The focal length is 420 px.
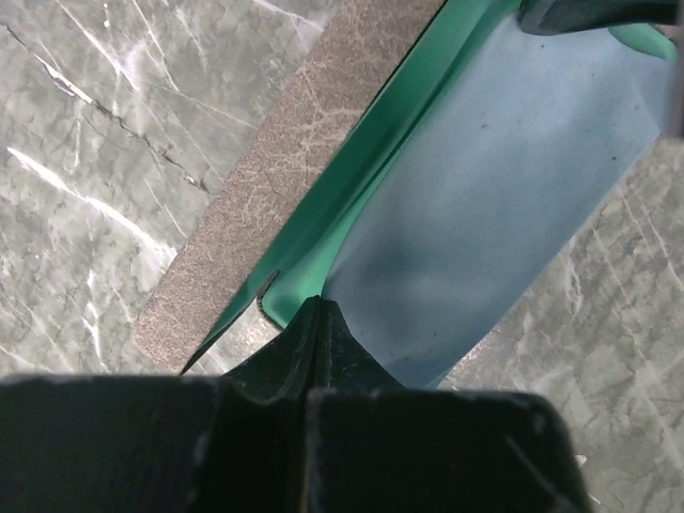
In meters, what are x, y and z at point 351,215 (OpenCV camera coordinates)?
(0.004, -0.017, 0.166)

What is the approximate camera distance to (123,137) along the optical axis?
179 millimetres

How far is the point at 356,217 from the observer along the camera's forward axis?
0.16 metres

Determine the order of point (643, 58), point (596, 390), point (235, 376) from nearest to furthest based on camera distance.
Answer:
1. point (235, 376)
2. point (643, 58)
3. point (596, 390)

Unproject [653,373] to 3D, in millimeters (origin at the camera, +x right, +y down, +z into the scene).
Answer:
(125, 46, 166)

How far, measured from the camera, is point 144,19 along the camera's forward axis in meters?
0.17

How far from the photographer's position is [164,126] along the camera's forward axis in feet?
0.58

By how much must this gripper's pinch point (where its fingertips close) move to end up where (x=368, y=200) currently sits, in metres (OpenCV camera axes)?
(0.016, -0.040, 0.011)

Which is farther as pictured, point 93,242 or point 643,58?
point 93,242

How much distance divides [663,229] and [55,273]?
260 millimetres

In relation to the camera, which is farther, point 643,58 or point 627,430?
point 627,430

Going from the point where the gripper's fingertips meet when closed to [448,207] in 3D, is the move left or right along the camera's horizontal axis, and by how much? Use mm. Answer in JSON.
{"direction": "right", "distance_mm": 46}

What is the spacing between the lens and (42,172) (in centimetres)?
18.7

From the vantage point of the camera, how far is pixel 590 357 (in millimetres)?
168

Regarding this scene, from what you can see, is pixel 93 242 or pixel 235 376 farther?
pixel 93 242

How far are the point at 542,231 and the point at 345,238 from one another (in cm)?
7.4

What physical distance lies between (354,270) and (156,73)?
0.382 ft

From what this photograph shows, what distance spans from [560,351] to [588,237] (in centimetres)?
4.7

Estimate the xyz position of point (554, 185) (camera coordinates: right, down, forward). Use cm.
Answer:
(7.8, -2.7, 15.1)

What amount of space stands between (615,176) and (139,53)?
19.2 cm

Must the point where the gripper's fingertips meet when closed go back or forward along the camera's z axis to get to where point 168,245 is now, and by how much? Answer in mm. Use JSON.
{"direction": "forward", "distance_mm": 35}

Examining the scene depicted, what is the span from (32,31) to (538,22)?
0.653 ft

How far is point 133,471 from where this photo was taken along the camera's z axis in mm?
30

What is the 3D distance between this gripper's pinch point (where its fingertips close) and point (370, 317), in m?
0.03

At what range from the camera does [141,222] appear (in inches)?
7.26

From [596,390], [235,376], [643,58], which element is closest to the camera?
[235,376]

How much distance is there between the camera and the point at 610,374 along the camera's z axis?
168 millimetres
